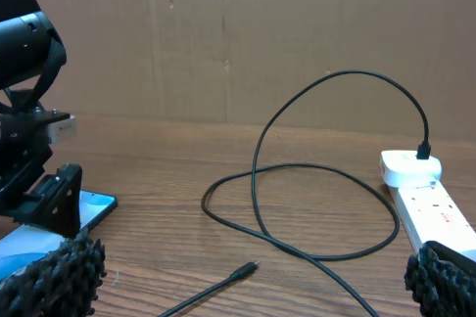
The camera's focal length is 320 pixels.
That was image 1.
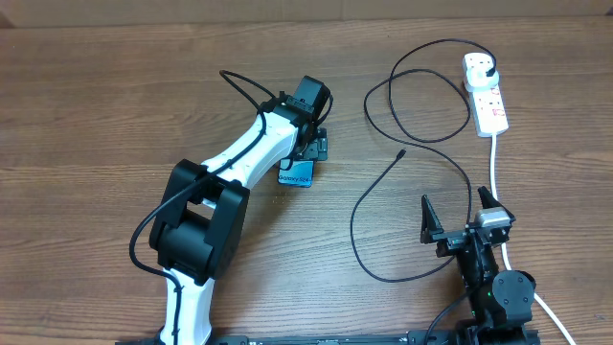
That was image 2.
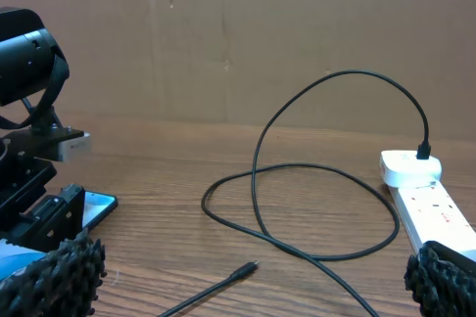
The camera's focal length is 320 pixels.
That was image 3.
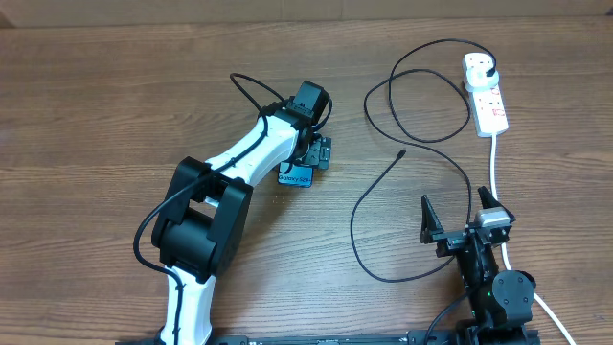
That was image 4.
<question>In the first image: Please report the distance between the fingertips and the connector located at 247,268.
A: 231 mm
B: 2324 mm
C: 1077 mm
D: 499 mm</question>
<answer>A</answer>
